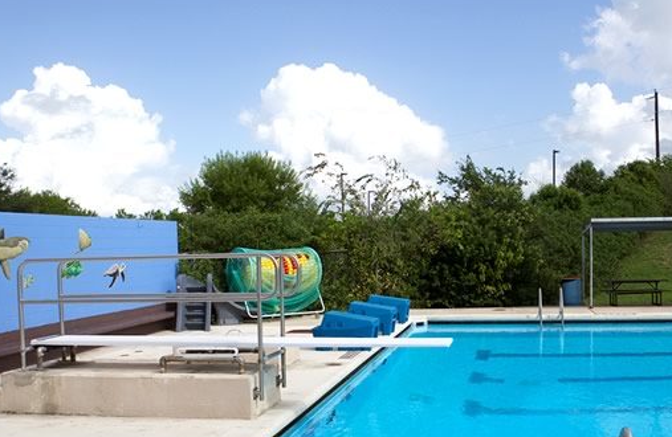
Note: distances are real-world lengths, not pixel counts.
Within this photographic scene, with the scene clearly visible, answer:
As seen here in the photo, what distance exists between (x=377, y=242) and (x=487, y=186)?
3124 mm

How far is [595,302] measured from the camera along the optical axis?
61.2ft

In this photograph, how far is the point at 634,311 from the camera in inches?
601

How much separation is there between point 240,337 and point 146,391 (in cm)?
126

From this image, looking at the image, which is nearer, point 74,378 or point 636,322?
point 74,378

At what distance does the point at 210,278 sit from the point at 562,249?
934 centimetres

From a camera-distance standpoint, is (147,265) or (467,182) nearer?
(147,265)

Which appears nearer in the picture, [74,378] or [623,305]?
[74,378]

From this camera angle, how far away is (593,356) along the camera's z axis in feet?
37.8

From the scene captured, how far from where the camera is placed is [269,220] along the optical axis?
17.3 metres

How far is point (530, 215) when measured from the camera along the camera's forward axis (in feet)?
57.3

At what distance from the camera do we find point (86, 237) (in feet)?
39.5

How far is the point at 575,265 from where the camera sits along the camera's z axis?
18.6 meters

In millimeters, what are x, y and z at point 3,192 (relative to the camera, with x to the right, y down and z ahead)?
(-18879, -1463, 41812)

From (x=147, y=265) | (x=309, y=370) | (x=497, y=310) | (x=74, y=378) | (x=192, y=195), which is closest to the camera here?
(x=74, y=378)

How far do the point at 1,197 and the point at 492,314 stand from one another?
3406cm

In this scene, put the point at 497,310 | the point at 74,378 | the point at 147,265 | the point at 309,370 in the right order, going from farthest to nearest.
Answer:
1. the point at 497,310
2. the point at 147,265
3. the point at 309,370
4. the point at 74,378

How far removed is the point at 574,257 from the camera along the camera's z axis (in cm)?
1856

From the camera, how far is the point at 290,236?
17130 millimetres

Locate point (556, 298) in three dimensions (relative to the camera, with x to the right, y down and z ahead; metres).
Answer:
(5.52, 2.01, 18.18)

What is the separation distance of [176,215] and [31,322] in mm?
9107

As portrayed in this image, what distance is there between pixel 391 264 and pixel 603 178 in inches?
1327

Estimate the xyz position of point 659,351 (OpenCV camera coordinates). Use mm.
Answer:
(5345, 2201, 11927)
